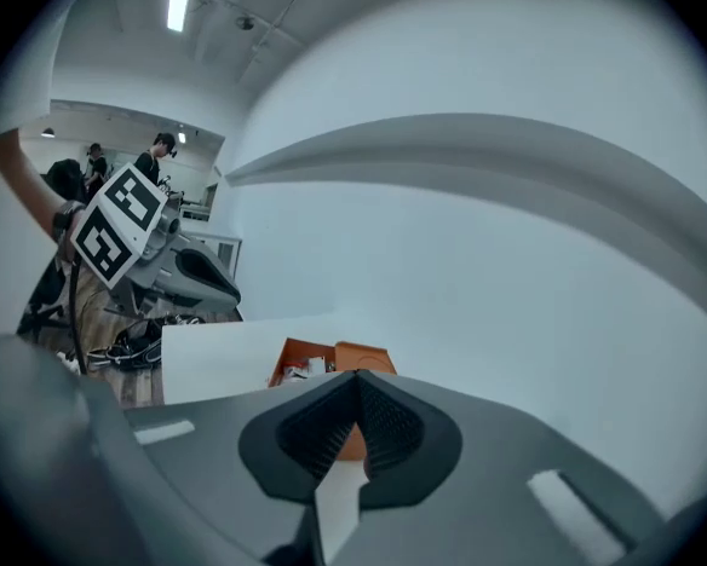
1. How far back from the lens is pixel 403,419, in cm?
Pixel 403,419 lies at roughly 6.5 cm from the camera.
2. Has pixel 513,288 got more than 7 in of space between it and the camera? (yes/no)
yes
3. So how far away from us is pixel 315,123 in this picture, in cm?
The z-distance from the camera to pixel 315,123 is 67.8 cm.
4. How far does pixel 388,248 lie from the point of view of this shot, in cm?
In camera coordinates, pixel 388,248 has a depth of 61.3 cm.
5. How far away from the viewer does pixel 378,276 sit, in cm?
The distance between the lens and pixel 378,276 is 63.7 cm.
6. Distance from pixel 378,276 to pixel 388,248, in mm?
The vector from pixel 388,248 to pixel 378,276 has a length of 103 mm.
